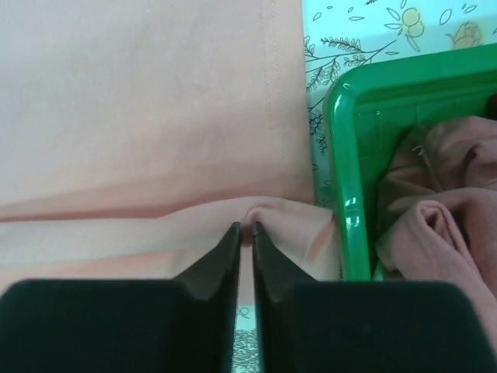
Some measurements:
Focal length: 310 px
Pushing the pink cloth at (152, 114) leftward: does that bring it nearer the image centre? Format: JSON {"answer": "no"}
Which side edge, left or right, could the green tray at (375, 102) reach only after the longer sideways trip? Format: JSON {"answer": "left"}
If someone accidentally deleted half the image and the part of the pink cloth at (152, 114) vanished, which half went, right or left? Format: JSON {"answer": "left"}
